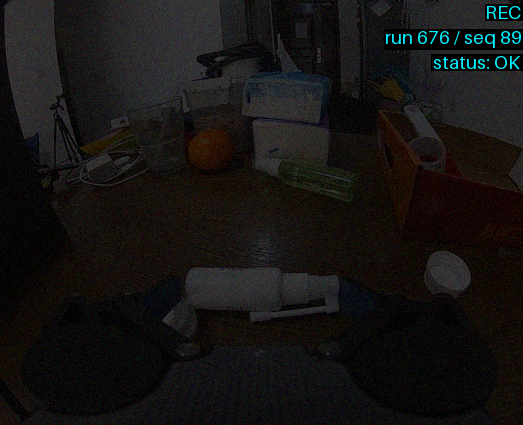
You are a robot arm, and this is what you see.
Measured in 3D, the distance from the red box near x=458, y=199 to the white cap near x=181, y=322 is 0.223 m.
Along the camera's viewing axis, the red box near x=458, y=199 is 0.153 m out.
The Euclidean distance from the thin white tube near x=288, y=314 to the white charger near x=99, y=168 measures 0.373 m.
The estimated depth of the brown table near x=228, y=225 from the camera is 0.232 m.
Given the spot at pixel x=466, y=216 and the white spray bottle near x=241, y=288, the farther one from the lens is the spot at pixel x=466, y=216.
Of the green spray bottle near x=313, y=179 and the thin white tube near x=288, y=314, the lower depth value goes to the thin white tube.
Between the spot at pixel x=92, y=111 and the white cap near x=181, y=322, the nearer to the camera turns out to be the white cap near x=181, y=322.
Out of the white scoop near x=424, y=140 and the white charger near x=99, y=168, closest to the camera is the white scoop.
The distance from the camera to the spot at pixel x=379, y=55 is 2.026 m.
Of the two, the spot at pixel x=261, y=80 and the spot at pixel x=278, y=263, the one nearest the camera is the spot at pixel x=278, y=263.
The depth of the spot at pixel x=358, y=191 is 0.263 m.
